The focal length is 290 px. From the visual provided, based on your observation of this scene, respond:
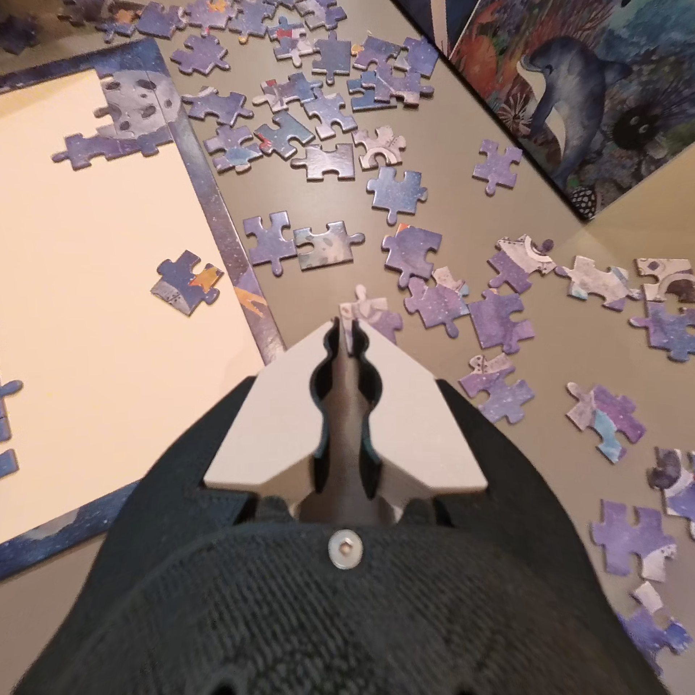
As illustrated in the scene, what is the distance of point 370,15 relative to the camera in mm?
222

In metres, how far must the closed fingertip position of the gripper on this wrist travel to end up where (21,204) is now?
0.210

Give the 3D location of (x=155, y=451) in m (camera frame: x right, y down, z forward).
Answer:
(-0.095, 0.051, 0.144)

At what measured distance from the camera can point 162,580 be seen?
4.6 centimetres

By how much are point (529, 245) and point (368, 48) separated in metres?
0.187

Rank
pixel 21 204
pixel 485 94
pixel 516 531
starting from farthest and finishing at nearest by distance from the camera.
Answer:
pixel 485 94 → pixel 21 204 → pixel 516 531

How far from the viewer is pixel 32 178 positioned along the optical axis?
18.0 cm

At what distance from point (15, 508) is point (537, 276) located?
0.966ft

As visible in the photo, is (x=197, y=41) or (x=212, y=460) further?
(x=197, y=41)

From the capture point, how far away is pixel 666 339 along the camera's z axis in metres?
0.162

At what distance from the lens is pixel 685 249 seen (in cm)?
17.8

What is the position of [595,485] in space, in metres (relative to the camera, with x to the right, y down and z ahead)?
(0.123, 0.068, 0.145)

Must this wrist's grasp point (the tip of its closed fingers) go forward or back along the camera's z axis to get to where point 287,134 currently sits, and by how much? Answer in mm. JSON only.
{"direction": "forward", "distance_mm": 39}

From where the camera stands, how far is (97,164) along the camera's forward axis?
184 mm

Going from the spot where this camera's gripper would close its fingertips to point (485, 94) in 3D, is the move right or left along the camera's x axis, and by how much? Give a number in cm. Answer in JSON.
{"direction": "right", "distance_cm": 9.4}

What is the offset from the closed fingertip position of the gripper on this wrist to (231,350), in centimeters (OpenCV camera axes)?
(-6.2, 1.6, 0.5)

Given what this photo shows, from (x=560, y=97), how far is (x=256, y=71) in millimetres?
198

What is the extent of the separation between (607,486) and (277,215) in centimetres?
22.9

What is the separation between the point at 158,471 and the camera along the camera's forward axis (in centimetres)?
6.6

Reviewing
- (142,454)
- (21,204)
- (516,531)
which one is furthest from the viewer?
(21,204)

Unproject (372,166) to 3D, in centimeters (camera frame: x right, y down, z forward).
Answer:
(1.6, -11.6, 18.8)

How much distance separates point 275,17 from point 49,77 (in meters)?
0.165

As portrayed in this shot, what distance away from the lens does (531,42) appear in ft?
0.556

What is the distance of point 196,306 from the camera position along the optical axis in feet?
0.532

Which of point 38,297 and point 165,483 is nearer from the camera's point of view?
point 165,483

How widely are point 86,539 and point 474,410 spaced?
0.585ft

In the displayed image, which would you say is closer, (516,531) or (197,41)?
(516,531)
